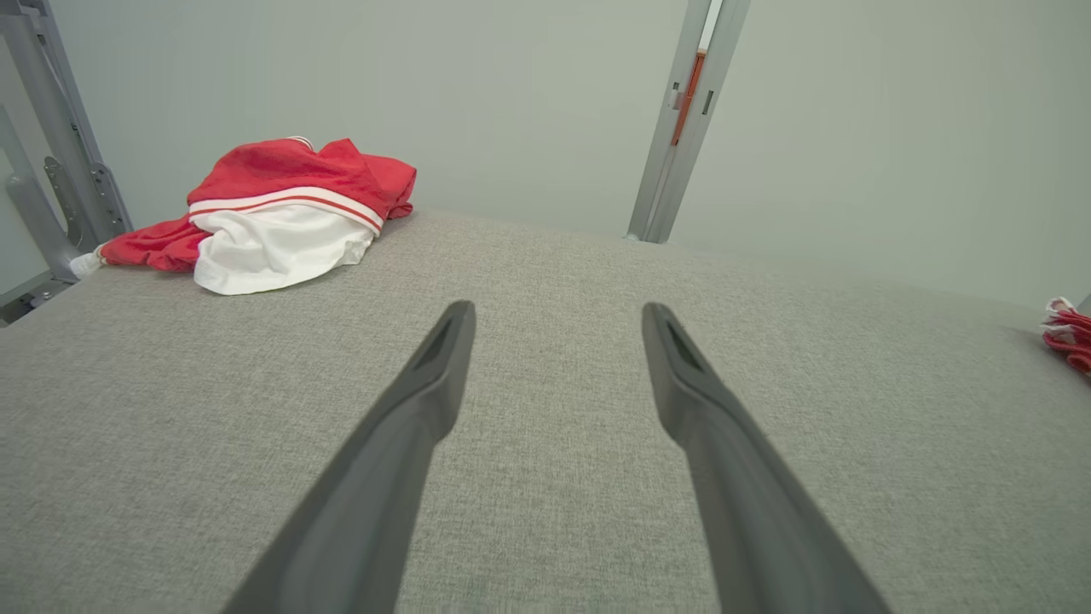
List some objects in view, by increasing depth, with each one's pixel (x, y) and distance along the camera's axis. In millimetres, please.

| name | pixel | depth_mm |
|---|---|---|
| red and white cloth | [279, 213] | 310 |
| red fabric bundle | [371, 190] | 350 |

